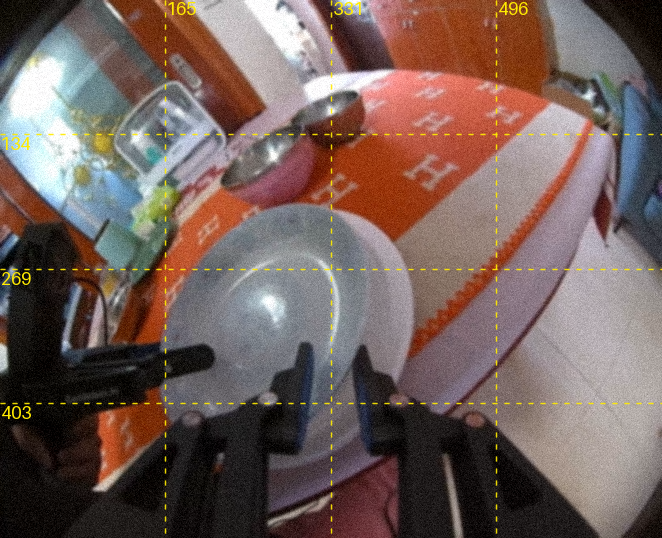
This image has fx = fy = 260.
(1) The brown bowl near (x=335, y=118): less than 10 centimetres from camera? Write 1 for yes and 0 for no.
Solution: 0
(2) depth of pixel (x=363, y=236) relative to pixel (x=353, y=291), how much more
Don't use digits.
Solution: Seven centimetres
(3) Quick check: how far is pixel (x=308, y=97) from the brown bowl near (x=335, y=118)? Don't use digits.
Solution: Forty-one centimetres
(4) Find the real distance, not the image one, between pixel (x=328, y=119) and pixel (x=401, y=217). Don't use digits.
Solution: Seventeen centimetres
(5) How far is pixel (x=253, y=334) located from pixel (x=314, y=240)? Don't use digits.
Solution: Seven centimetres
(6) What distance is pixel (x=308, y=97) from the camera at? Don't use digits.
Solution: Fifty-four centimetres
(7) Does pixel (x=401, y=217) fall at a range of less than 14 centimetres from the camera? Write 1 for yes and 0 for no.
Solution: 0
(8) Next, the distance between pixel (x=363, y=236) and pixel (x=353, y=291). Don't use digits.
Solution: Eight centimetres
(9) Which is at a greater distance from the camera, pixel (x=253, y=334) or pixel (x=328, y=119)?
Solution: Pixel (x=328, y=119)
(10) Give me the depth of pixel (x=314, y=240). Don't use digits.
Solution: Sixteen centimetres
